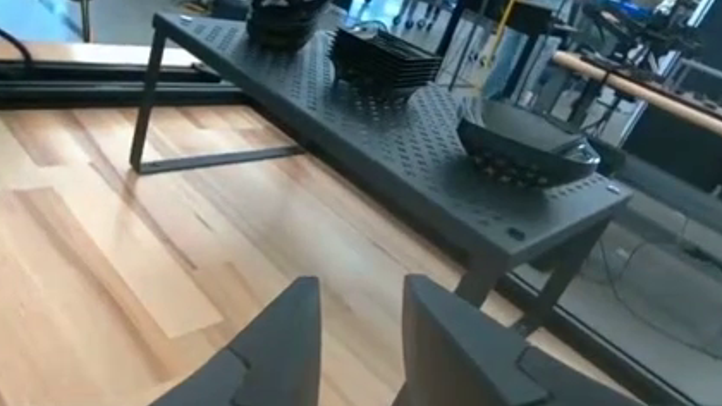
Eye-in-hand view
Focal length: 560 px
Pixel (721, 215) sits 225.2 cm from the camera.
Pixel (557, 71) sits 276.5 cm from the camera.
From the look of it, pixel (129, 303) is 33.8 cm from the camera.
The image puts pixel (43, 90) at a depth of 50.3 cm.
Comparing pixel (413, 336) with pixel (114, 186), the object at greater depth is pixel (114, 186).
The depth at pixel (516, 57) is 292.5 cm.
